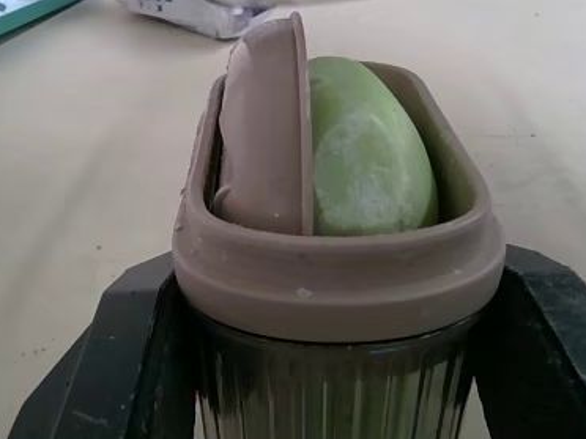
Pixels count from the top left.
excess range of the surface at (511, 49) relative to the surface at (284, 365): 31.6 cm
which nearer the surface at (7, 345) vs the case at (337, 296): the case at (337, 296)
far object the surface at (347, 202) vs the surface at (519, 143): the surface at (519, 143)
3D distance between the surface at (284, 365) and the case at (337, 296): 1.1 cm
the surface at (183, 420) z-depth: 8.0 cm
the surface at (100, 202) depth (from camera): 23.6 cm
